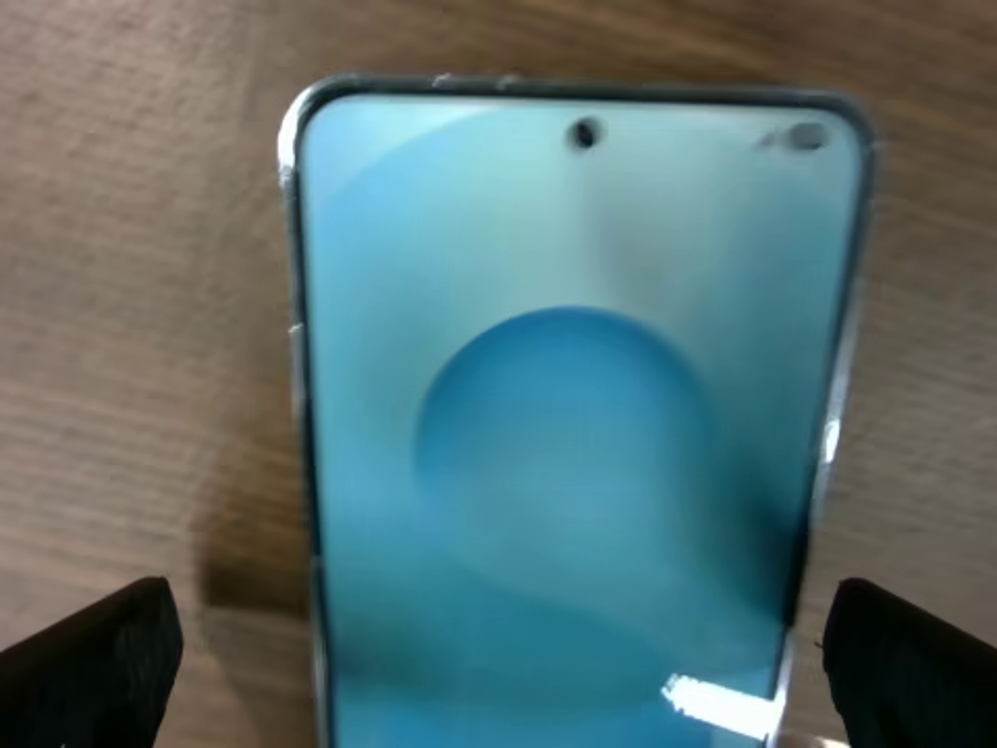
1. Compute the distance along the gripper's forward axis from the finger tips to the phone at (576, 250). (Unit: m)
0.010
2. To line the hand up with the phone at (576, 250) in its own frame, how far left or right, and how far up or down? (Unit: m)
right by 0.009 and up by 0.050
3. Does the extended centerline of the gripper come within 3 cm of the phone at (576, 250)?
No.
